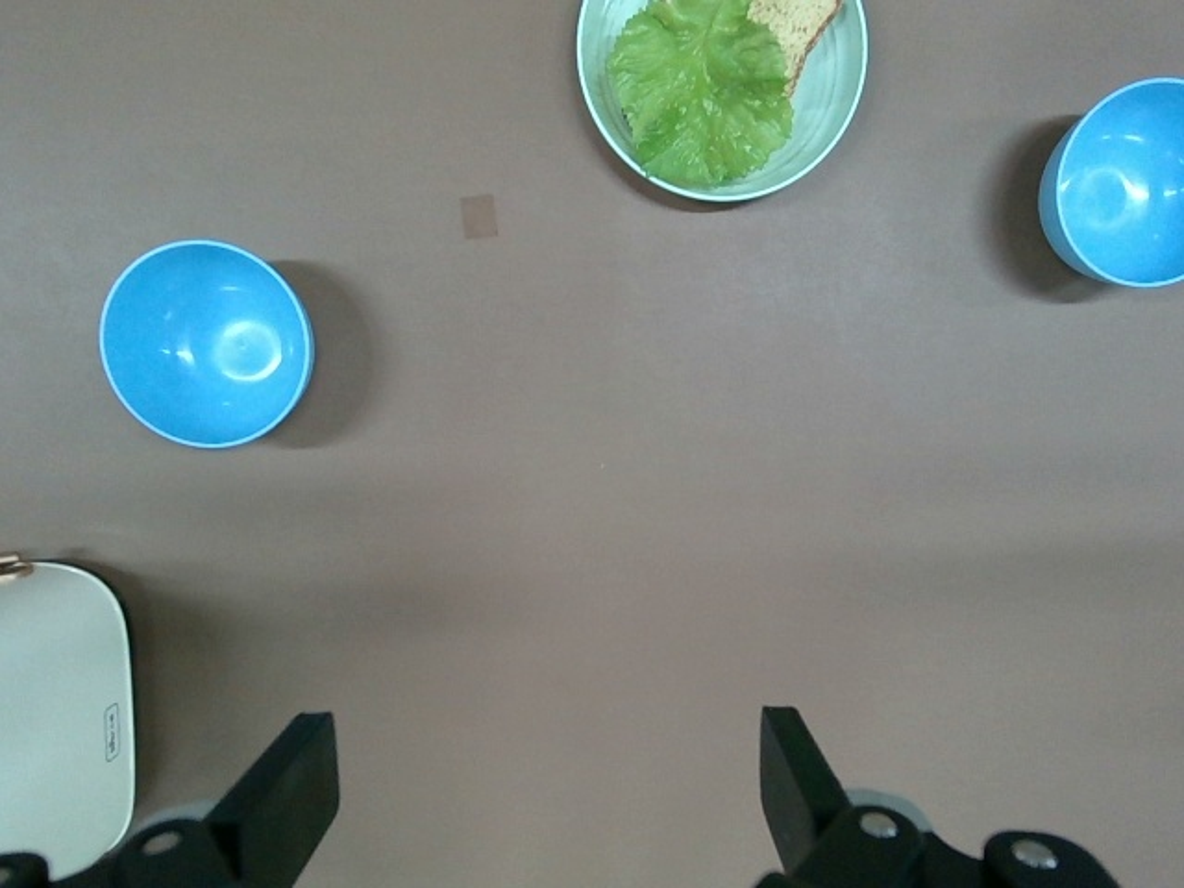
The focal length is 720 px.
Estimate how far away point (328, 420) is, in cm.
52.8
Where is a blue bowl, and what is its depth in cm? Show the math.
Location: (204, 332)
Edges: (133, 414), (276, 272)
Size in the image = sqrt((276 - 133)^2 + (414 - 272)^2) = 202 px
Real size: about 13.4 cm
Distance = focal length * real size / size in the image = 720 * 13.4 / 202 = 47.8 cm
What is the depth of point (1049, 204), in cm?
49.4
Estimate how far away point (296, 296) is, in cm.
46.8
